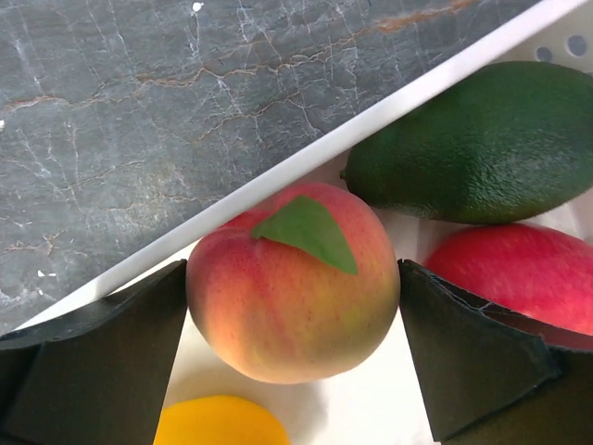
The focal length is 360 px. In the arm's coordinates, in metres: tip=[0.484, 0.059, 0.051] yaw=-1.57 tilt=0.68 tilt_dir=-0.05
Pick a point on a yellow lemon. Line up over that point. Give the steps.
Yellow lemon: pixel (217, 419)
Spot straight below the gripper: (292, 264)
Gap right in the picture ≈ -0.034 m
Gap up in the picture ≈ -0.074 m
Picture right, in the arm's axes = (cos(yaw), sin(yaw)) = (cos(-1.57), sin(-1.57)) = (0.001, -1.000)
Picture up, in the arm's axes = (-sin(yaw), cos(yaw)) = (1.000, 0.001)
Move = gap right × picture right + gap up × picture up = -0.034 × (0.001, -1.000) + (-0.074) × (1.000, 0.001) = (-0.074, 0.034) m
New position = tip + move = (0.484, 0.059) + (-0.074, 0.034) = (0.410, 0.093) m
Distance to move = √((-0.074)² + 0.034²) = 0.081 m
Lined up already (within 0.02 m)? 0.081 ≥ 0.02, so no
